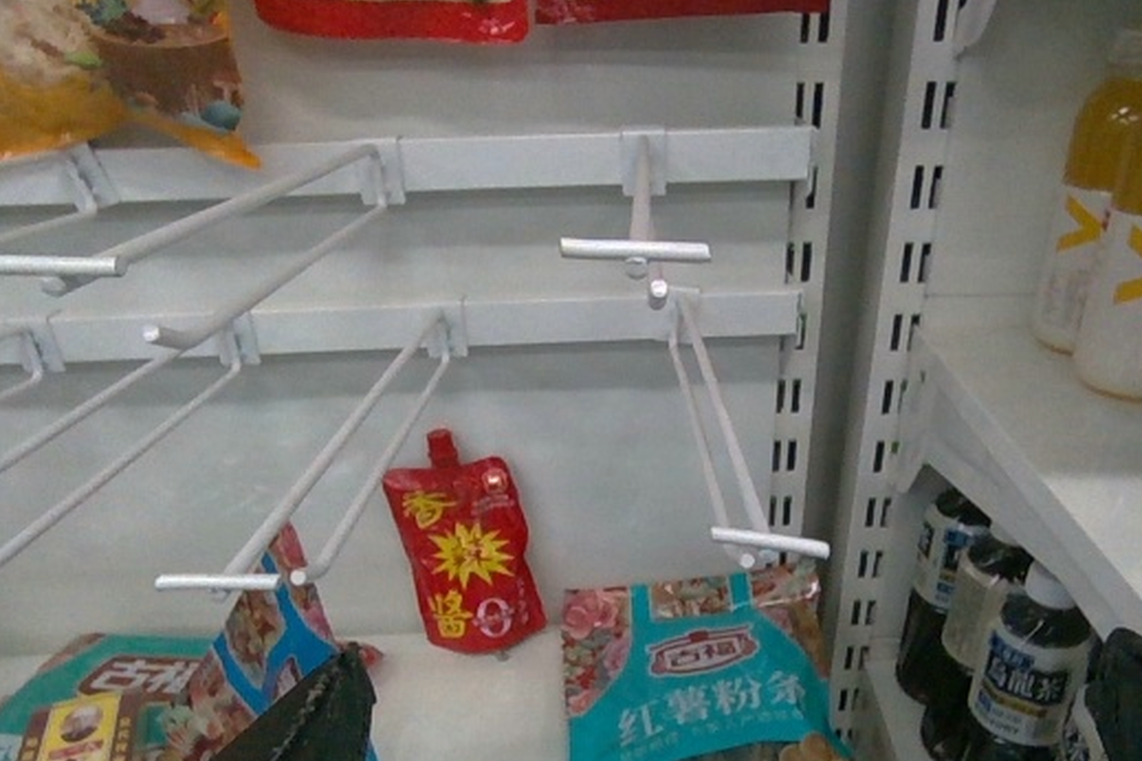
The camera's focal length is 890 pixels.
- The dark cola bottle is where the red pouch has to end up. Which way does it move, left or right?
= right
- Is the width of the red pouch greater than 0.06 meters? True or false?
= True
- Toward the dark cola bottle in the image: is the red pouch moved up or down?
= down
